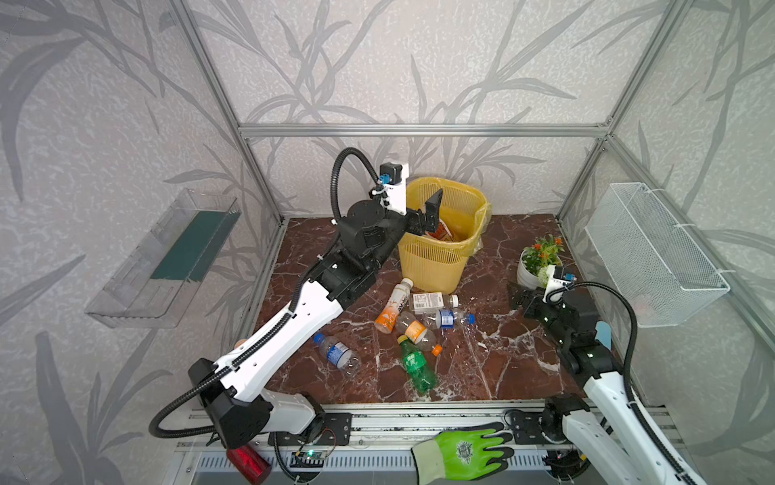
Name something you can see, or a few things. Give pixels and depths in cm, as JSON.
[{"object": "orange white milk tea bottle", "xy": [384, 322], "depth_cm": 87.7}, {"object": "green black work glove", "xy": [466, 454], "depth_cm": 70.4}, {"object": "green circuit board", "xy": [315, 456], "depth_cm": 71.0}, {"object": "white wire mesh basket", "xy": [671, 287], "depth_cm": 62.1}, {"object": "green soda bottle", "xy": [425, 382], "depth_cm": 77.3}]
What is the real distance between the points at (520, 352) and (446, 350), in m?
0.215
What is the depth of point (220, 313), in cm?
91.1
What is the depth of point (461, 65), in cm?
84.0
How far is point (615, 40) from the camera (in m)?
0.791
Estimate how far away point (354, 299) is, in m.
0.483
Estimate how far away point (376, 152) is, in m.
1.047
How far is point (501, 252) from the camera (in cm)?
111.8
